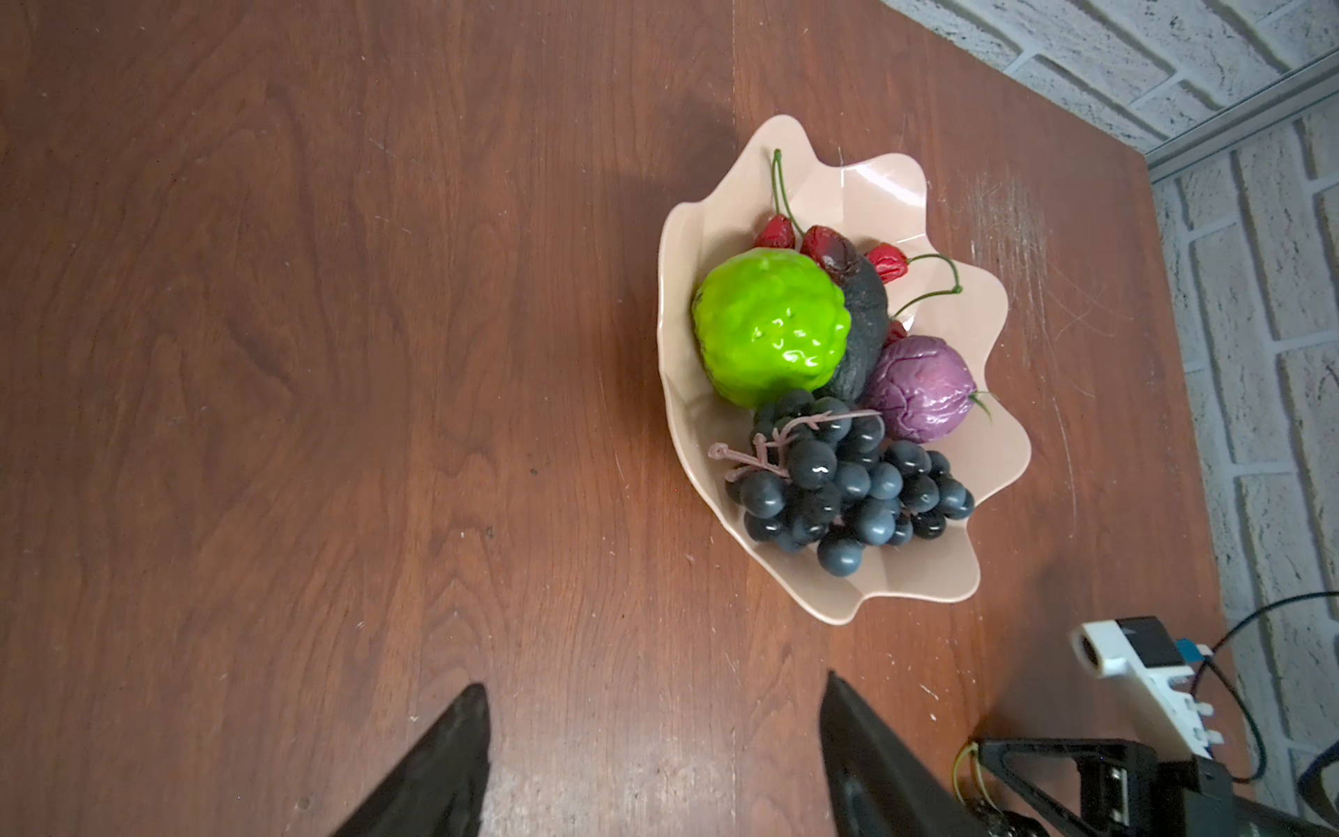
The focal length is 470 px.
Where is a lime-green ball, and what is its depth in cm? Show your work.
Location: (769, 306)
Edge pixels: (699, 345), (844, 300)
Apparent size = sqrt((844 - 699)^2 + (345 - 300)^2) = 152 px
True size: about 7.5 cm
Depth = focal length * true size / apparent size = 470 * 7.5 / 152 = 23.2 cm
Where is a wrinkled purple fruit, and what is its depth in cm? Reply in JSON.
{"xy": [923, 388], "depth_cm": 26.8}
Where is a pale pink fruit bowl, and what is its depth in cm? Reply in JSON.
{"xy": [867, 199], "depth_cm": 31.0}
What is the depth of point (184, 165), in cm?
20.5
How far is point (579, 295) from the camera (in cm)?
26.5
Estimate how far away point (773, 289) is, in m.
0.230
